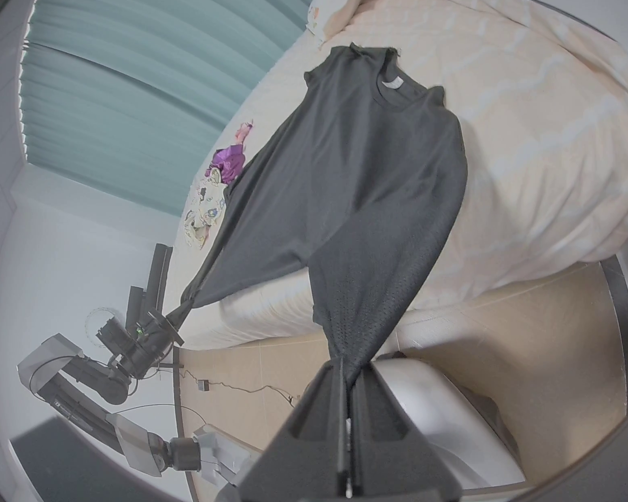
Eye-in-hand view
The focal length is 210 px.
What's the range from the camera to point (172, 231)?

about 8.9 feet

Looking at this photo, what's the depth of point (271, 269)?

about 1.1 feet

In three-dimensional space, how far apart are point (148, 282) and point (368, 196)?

about 10.2 feet

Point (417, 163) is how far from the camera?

about 0.6 feet

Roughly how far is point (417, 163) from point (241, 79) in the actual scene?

about 6.1 feet

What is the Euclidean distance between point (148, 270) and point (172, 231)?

about 2.0 feet

